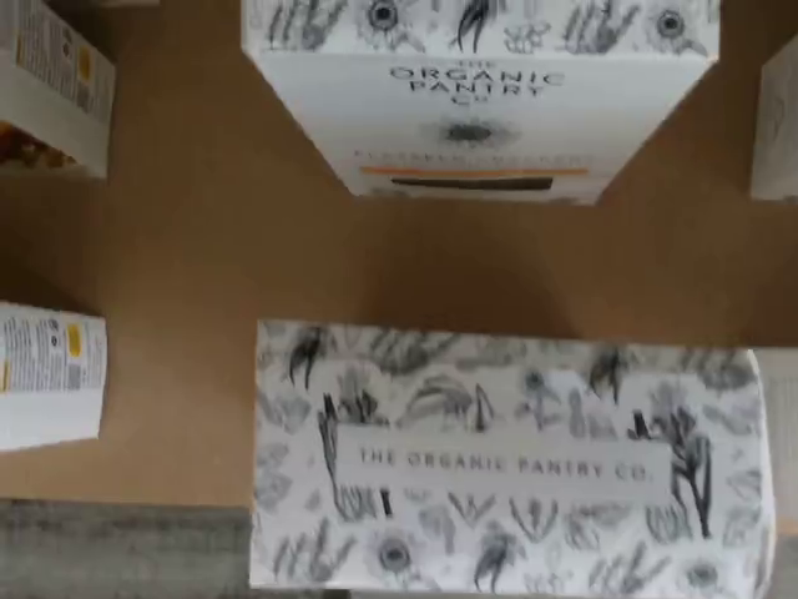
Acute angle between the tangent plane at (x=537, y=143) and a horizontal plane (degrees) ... 89 deg
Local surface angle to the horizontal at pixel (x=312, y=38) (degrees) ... 12 deg
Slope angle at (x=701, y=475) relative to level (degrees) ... 9 deg
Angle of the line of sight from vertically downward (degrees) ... 7 deg
